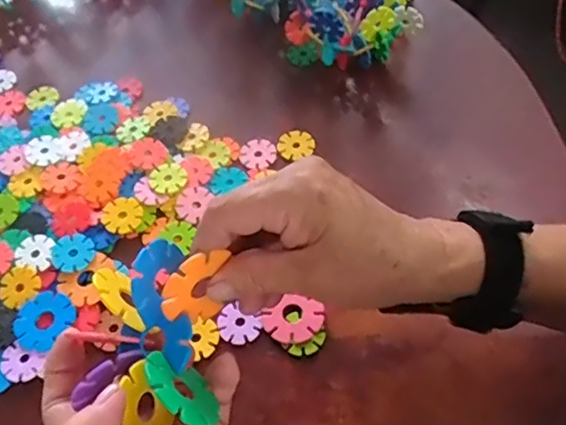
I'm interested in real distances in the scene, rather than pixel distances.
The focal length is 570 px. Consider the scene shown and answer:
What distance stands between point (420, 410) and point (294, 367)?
8.5cm

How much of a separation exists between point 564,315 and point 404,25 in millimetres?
302

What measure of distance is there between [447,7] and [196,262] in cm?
42.6

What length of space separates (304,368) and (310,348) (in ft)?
0.046

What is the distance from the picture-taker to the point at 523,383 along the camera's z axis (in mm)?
362

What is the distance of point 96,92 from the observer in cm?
53.1

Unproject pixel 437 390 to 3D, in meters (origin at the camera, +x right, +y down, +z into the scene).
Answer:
(0.099, 0.113, 0.364)

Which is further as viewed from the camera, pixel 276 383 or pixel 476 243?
pixel 276 383

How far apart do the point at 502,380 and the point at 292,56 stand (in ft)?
1.106

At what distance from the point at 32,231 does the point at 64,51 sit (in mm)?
255

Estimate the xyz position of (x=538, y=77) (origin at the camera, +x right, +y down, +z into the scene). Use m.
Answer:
(0.436, -0.231, 0.974)

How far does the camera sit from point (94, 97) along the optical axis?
527mm

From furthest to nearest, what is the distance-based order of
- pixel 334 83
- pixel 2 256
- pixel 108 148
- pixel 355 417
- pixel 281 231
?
pixel 334 83, pixel 108 148, pixel 2 256, pixel 355 417, pixel 281 231

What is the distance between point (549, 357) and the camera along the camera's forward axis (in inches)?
14.56

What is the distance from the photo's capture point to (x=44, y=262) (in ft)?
1.405

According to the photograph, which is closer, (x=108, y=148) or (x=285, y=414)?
(x=285, y=414)

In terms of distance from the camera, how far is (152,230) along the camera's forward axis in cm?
45.0

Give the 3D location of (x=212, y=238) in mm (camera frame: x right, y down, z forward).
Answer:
(-33, 12, 267)

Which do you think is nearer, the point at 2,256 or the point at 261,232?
the point at 261,232

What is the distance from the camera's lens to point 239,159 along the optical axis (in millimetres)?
483

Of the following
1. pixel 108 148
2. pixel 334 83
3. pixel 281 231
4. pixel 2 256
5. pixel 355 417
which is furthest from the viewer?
pixel 334 83

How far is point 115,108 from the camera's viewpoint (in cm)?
51.3

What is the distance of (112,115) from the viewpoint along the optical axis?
50.8 cm
